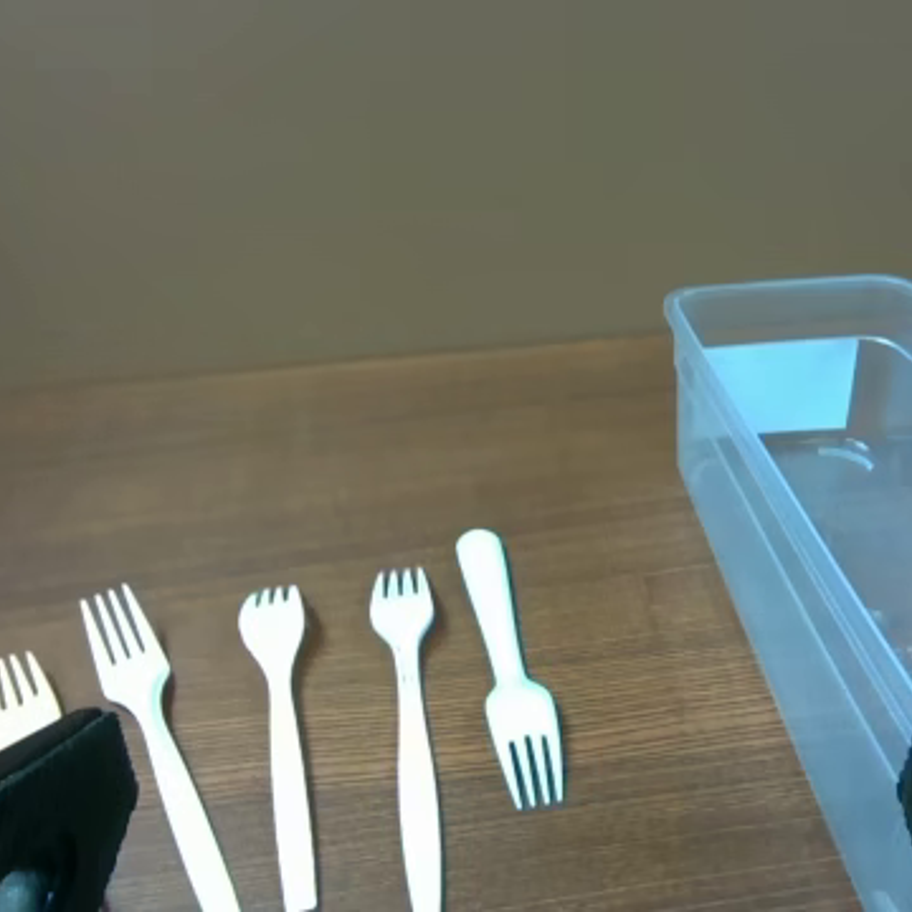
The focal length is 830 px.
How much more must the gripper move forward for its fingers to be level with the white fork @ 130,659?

Approximately 0.211 m.

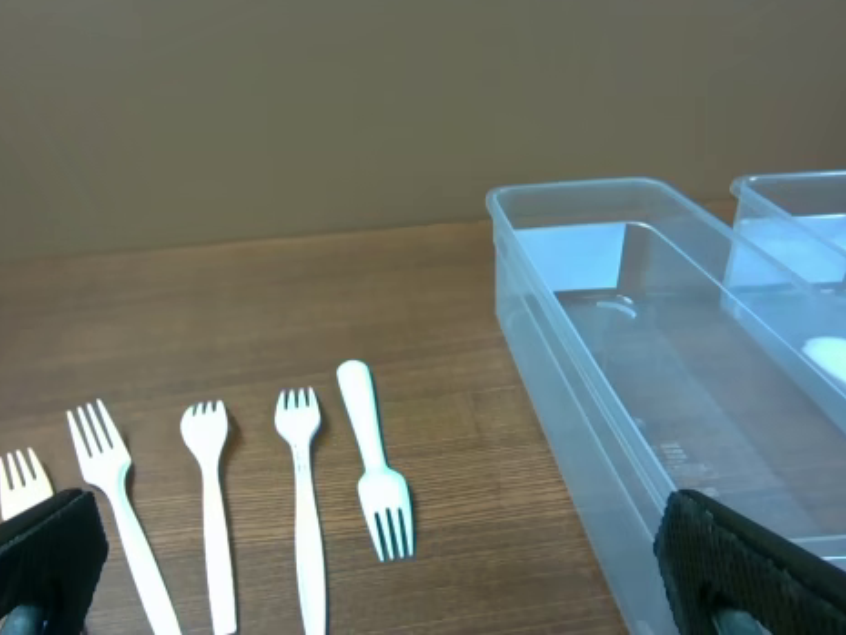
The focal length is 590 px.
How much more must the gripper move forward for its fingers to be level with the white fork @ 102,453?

Approximately 0.211 m.

